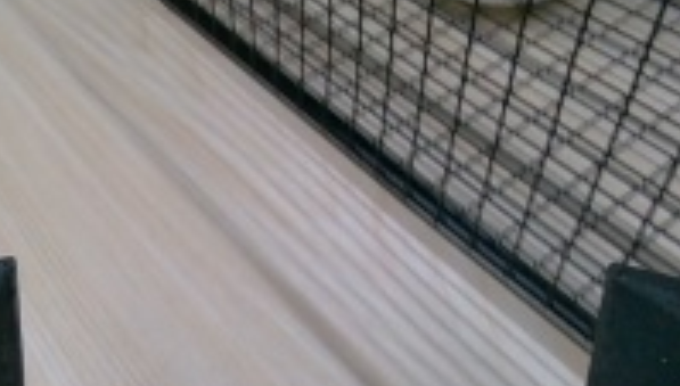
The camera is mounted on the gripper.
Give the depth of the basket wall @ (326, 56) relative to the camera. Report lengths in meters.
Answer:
Around 0.284 m
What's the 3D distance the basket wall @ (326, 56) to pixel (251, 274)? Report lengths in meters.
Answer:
Around 0.103 m
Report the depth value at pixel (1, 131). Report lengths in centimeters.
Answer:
Around 26.0 cm
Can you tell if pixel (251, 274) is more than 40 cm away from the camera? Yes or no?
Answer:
No
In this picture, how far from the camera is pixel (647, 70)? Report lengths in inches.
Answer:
Around 10.6 in
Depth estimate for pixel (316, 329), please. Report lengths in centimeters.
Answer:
Around 20.4 cm
